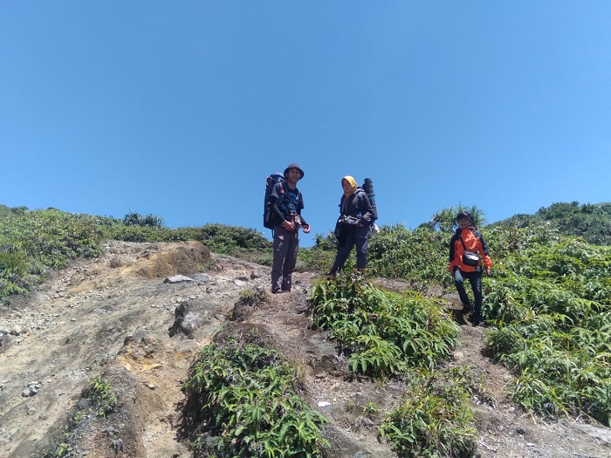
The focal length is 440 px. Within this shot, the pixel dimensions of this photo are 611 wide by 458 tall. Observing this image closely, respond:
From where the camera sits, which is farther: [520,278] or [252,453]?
[520,278]

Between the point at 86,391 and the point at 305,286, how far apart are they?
3994mm

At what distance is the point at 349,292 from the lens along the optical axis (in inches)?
215

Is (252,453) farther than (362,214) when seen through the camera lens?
No

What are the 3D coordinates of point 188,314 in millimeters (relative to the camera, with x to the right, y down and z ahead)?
(-1612, 1183, 6066)

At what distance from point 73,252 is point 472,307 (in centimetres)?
909

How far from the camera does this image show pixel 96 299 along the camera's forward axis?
27.6 ft

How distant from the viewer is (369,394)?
164 inches

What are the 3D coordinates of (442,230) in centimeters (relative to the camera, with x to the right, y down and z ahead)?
(412, 5, 1322)

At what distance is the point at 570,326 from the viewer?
18.7ft

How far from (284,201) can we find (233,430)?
147 inches

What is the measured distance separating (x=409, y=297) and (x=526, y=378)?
1.65 meters

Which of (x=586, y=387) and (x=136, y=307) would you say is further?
(x=136, y=307)

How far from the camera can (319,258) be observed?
459 inches

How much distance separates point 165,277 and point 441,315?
6686 millimetres

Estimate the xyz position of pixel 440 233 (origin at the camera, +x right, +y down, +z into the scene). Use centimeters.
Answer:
(378, 12, 1230)

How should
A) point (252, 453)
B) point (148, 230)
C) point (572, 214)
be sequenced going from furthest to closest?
1. point (572, 214)
2. point (148, 230)
3. point (252, 453)

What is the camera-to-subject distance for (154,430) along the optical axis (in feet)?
13.6

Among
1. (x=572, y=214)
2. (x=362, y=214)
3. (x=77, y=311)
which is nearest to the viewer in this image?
(x=362, y=214)

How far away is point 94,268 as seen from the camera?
1031cm

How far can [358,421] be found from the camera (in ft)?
12.4

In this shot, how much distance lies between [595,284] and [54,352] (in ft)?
26.7

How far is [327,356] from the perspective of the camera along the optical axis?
471 centimetres
